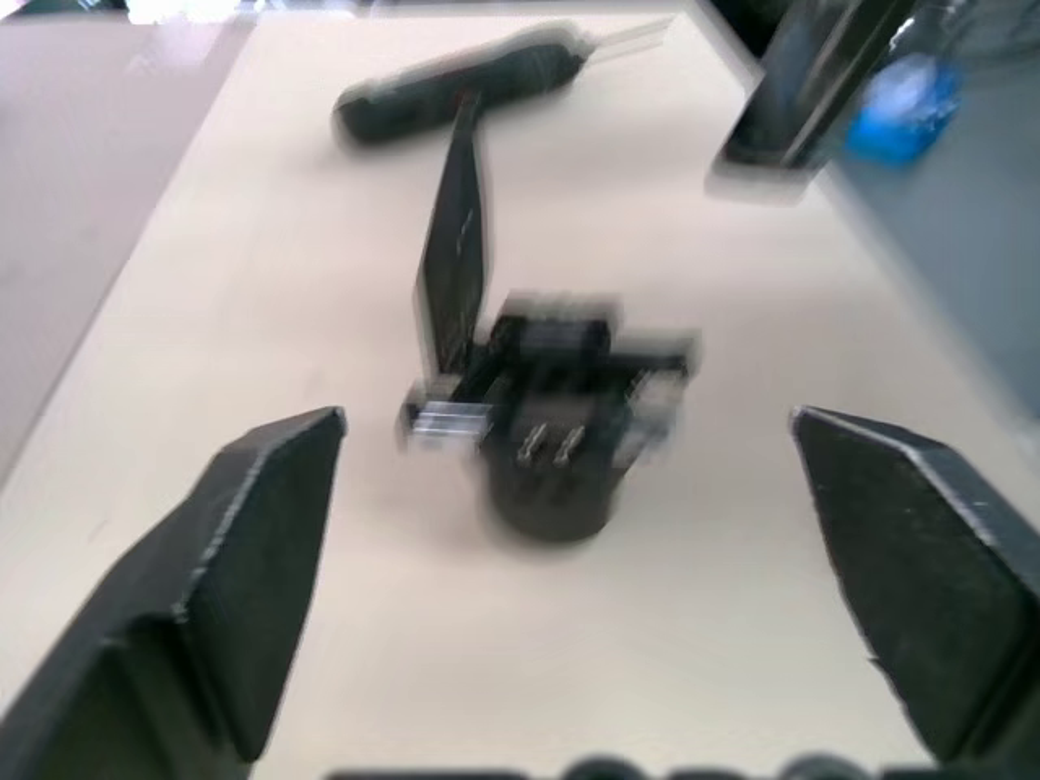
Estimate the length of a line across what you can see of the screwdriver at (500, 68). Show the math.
Physical size ≈ 3.8 cm
Edges: (494, 46), (511, 102)
Apparent size = √((511 - 494)² + (102 - 46)²) = 59 px
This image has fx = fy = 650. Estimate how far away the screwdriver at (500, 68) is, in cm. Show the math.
Depth = focal length × physical size / apparent size = 650 × 3.8 / 59 = 41.9 cm
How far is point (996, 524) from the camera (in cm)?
6.5
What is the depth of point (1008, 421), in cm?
24.1
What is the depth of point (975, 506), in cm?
6.7
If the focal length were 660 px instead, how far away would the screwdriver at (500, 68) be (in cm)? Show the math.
Depth = focal length × physical size / apparent size = 660 × 3.8 / 59 = 42.5 cm
